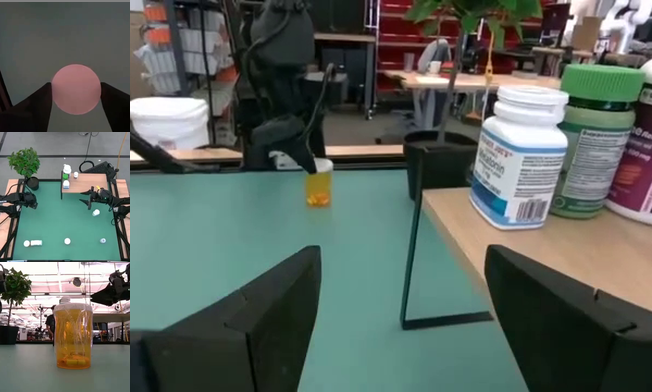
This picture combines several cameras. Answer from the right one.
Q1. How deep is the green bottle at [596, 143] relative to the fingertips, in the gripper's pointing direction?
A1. 12.1 cm

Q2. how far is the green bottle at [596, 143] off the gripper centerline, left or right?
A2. Right by 13.2 cm

